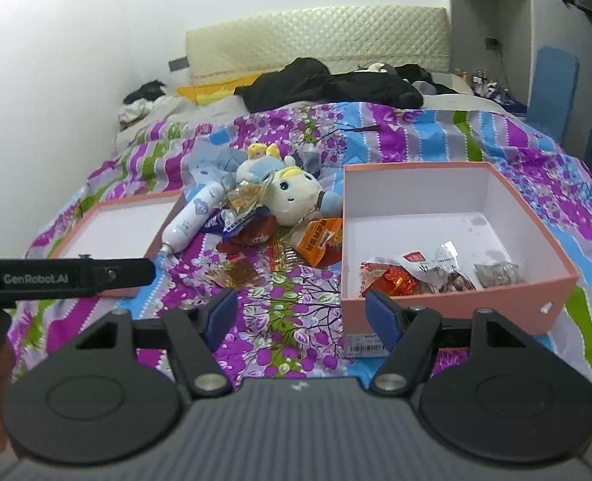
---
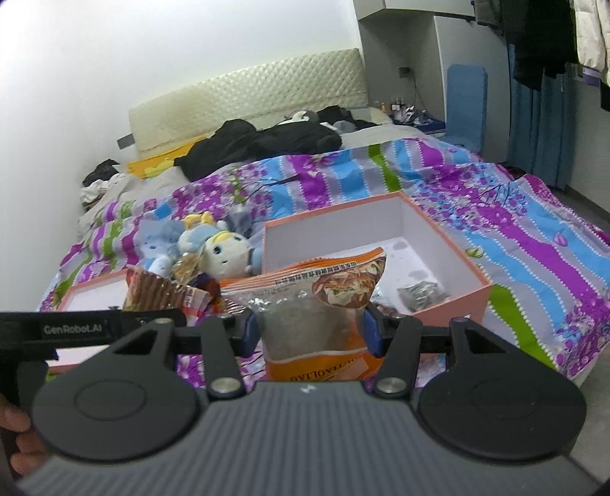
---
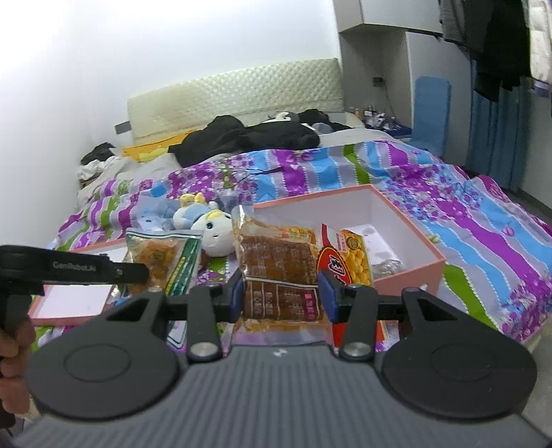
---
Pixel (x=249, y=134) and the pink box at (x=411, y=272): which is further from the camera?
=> pixel (x=249, y=134)
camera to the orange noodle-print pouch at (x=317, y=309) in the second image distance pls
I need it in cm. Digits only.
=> 12.3
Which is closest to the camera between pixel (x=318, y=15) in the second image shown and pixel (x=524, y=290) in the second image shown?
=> pixel (x=524, y=290) in the second image shown
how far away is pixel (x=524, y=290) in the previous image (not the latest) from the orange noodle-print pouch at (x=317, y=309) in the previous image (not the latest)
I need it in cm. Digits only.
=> 48.3
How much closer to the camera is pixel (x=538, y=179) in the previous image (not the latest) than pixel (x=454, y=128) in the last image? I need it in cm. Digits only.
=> 116.2
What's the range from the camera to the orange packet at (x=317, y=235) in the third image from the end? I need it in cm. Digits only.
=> 53.0
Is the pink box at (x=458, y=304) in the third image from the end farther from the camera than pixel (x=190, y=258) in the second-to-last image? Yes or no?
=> No.
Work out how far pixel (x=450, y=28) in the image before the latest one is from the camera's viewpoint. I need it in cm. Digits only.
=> 136.5
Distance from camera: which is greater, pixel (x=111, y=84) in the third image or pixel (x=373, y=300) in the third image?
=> pixel (x=111, y=84) in the third image
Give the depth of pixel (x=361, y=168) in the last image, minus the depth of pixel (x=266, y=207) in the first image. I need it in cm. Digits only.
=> 30.2
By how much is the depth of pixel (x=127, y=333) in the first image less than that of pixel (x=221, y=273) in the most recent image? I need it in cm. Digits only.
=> 53.7
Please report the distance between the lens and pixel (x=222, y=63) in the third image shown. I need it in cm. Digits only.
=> 183.2
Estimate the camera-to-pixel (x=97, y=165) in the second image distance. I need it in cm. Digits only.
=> 186.6
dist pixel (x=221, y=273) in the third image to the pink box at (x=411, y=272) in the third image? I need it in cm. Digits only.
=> 42.5
